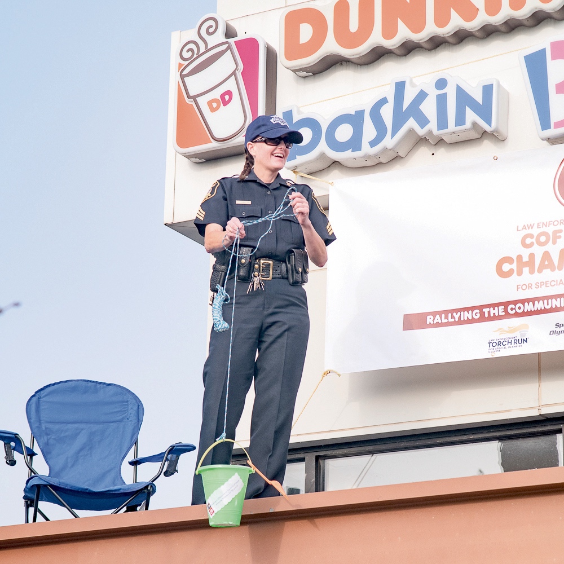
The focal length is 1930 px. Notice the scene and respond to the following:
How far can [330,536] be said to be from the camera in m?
7.10

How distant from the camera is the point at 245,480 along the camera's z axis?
7015mm

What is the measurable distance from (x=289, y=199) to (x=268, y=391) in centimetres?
97

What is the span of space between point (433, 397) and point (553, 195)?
4.86 feet

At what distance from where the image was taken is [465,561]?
662 cm

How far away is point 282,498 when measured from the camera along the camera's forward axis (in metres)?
7.25

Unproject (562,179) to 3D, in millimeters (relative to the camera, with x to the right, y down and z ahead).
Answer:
(1395, -509, 9618)

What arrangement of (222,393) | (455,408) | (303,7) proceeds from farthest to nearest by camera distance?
(303,7) > (455,408) > (222,393)

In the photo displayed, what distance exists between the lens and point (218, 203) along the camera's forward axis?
28.0 feet

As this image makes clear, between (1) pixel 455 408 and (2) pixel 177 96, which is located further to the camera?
(2) pixel 177 96

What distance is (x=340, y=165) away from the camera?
1176cm

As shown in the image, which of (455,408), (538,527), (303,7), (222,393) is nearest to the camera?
(538,527)

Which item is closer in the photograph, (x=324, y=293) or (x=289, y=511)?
(x=289, y=511)

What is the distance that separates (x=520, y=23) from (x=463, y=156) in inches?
32.0

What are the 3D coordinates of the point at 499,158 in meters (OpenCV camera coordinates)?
(1.12, -0.64, 10.00)

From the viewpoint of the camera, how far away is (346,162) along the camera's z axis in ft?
37.7

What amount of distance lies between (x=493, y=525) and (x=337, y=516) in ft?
2.40

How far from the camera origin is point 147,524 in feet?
24.9

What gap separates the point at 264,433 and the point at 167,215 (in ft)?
15.6

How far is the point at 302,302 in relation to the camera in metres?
8.38

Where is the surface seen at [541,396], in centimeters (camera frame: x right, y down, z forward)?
(134, 59, 995)

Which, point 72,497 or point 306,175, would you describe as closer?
point 72,497

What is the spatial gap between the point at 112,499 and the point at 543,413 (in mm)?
2378
